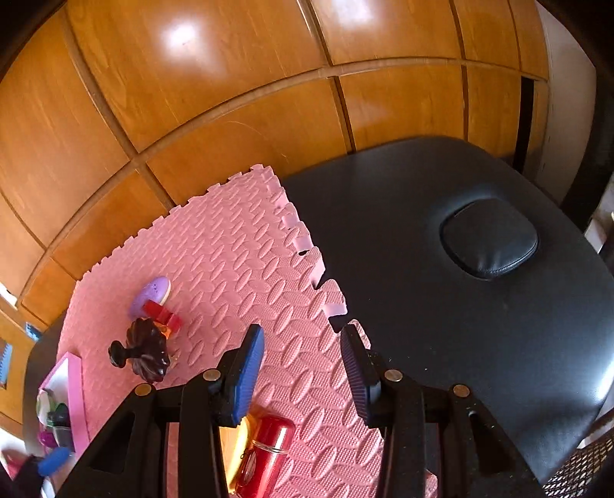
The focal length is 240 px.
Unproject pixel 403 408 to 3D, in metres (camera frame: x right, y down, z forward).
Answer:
(0.031, 0.043, 0.058)

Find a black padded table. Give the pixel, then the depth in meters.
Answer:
[441,306], 0.191 meters

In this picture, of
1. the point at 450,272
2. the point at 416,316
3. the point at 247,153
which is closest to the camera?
the point at 416,316

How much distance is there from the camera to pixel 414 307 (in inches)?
7.65

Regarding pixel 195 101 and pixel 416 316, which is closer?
pixel 416 316

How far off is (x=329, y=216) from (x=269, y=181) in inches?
5.49

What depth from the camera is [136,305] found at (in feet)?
0.769

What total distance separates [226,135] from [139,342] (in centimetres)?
35.8

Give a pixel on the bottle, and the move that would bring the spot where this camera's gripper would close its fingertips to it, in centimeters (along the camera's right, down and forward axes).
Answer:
[268,451], offset (-2.3, 8.1, -1.4)

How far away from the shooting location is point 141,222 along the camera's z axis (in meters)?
0.412

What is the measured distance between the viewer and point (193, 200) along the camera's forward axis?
0.408 metres

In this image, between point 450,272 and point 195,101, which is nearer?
point 450,272

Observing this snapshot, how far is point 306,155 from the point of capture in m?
0.434

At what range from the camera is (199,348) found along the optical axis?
208 millimetres

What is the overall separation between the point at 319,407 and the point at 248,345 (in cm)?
9.3

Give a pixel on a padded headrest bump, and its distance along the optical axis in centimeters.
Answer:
[489, 238], 21.6 centimeters

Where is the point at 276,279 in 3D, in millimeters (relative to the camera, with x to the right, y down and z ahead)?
(-26, 12, 235)

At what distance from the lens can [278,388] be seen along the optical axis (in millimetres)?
167

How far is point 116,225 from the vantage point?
390 millimetres

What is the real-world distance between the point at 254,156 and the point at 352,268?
31.2 cm
